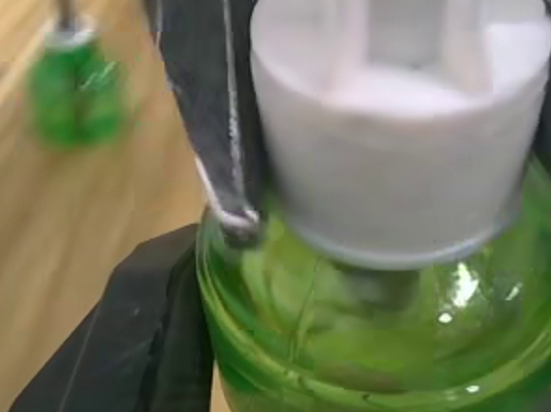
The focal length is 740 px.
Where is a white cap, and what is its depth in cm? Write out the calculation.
Pixel: (402, 36)
Opposite edges: (260, 0), (540, 0)
Apparent size = 540 - 260 = 280 px
Actual size ≈ 2.3 cm
Depth = focal length * actual size / apparent size = 740 * 2.3 / 280 = 6.1 cm
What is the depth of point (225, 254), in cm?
7.4
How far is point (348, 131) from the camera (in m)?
0.057
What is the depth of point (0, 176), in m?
0.321
